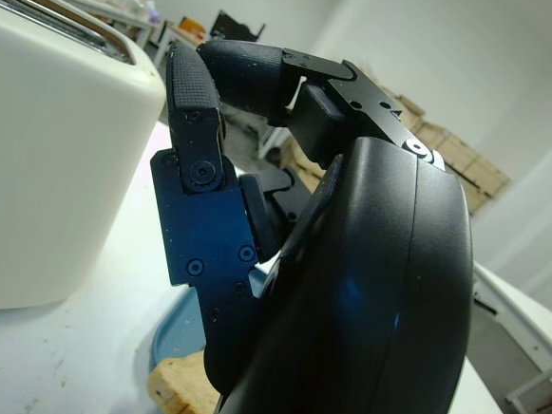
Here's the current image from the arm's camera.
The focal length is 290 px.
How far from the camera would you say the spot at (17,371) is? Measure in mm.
~153 millimeters
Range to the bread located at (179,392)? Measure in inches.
~6.5 inches
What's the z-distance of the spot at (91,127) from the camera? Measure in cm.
~13.5 centimeters
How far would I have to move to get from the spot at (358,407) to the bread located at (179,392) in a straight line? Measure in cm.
~15.4 centimeters
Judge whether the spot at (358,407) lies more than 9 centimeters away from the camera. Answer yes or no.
no
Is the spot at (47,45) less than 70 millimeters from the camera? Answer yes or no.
no
